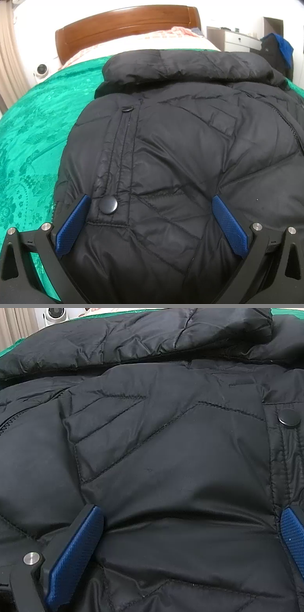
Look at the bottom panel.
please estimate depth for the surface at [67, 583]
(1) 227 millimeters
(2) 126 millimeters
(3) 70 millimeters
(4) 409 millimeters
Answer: (3) 70 millimeters
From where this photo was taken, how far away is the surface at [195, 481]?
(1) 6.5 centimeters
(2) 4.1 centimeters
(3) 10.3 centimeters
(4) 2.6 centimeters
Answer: (3) 10.3 centimeters
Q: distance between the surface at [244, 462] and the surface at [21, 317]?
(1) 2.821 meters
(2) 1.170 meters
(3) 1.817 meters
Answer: (1) 2.821 meters
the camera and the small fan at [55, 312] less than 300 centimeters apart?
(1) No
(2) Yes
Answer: (2) Yes
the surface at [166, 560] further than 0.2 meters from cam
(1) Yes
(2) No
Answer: (2) No
